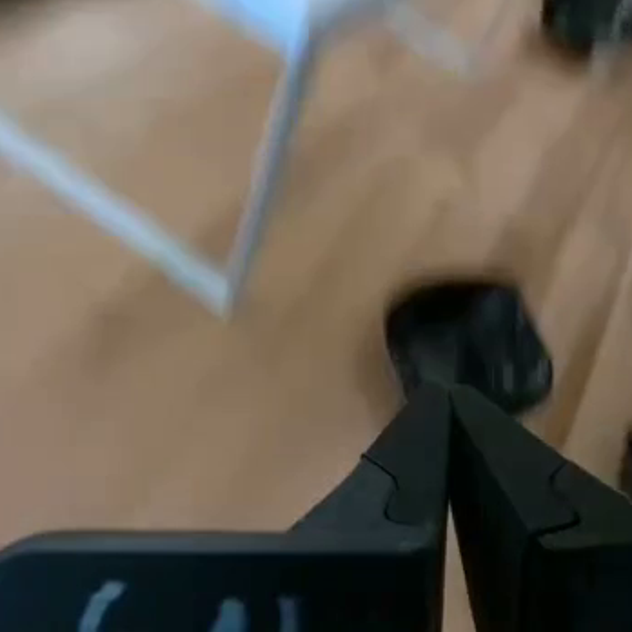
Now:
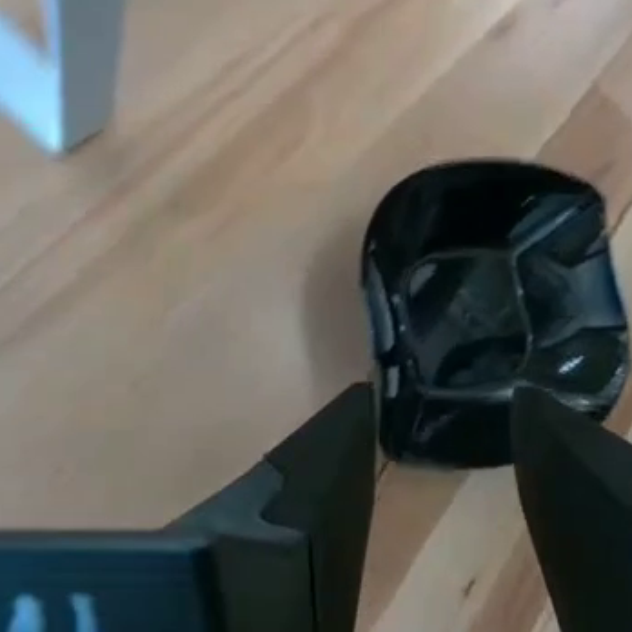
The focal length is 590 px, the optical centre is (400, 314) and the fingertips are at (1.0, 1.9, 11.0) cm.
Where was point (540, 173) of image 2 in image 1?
[483, 283]
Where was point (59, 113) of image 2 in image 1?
[226, 297]
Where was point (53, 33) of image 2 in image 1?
[234, 255]
